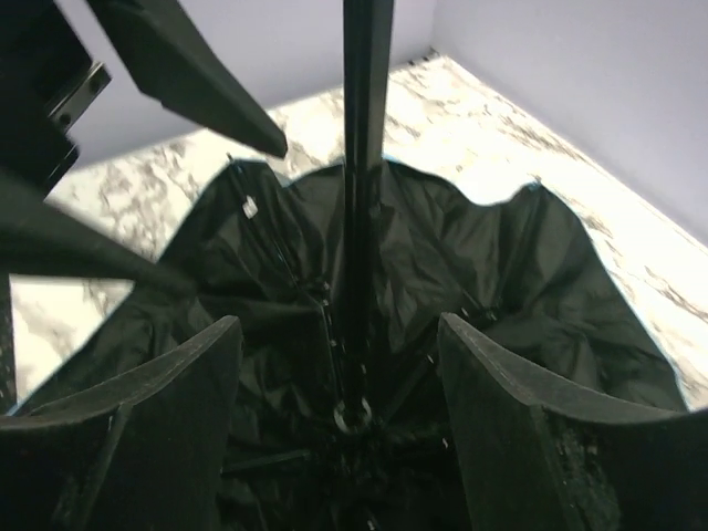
what depth is the point at (604, 415) at

64 millimetres

Estimate the camera's range to the point at (444, 267).

389 millimetres

How far would I have to move to get from the point at (604, 415) to the point at (288, 393) in a straight line?

328 millimetres

Where along the depth axis is the point at (149, 47), counting from the camera?

154 millimetres

Guess how far the point at (211, 311) is from the lens.

371 millimetres

what is distance of the point at (261, 431) to the camera

336 millimetres

How far from the camera would you say the point at (288, 393) is?

366 millimetres

How far is the point at (322, 372) from me, looking through this camera?

353 millimetres

